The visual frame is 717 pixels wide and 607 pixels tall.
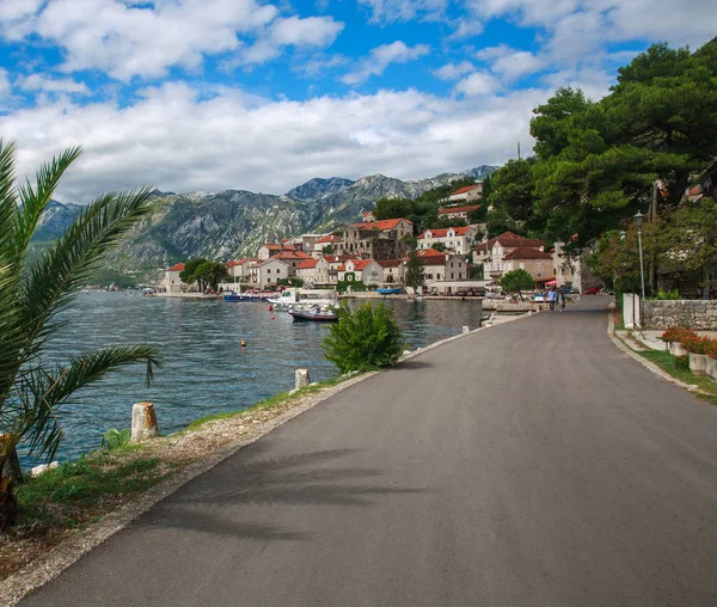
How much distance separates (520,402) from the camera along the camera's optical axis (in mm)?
10938

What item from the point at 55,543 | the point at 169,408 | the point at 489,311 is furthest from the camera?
the point at 489,311

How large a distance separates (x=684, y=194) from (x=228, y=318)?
5053 centimetres

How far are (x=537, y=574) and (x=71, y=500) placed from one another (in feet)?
16.0

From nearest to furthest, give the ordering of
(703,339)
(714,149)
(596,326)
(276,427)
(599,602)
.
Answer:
(599,602) < (276,427) < (703,339) < (596,326) < (714,149)

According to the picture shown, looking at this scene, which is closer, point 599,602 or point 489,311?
point 599,602

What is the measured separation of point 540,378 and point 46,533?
11164 mm

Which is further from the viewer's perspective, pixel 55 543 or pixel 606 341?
pixel 606 341

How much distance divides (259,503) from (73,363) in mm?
2562

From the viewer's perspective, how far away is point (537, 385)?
12.8 metres

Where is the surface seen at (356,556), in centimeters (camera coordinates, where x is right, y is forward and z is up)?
(-1, 462, -206)

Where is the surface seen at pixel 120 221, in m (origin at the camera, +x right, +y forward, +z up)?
(-2.53, 6.04, 0.87)

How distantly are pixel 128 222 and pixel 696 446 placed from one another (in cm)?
769

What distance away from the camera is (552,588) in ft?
13.5

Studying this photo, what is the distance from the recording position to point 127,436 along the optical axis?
12391 millimetres

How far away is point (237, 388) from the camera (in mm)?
23078

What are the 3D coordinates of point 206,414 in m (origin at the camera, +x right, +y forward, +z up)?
(-4.90, 18.30, -3.56)

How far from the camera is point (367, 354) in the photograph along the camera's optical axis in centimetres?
1592

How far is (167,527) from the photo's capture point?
528 centimetres

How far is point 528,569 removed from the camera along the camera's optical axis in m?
4.39

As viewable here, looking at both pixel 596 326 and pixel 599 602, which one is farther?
pixel 596 326

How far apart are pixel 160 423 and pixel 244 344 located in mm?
21466

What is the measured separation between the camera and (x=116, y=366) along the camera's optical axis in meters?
6.69
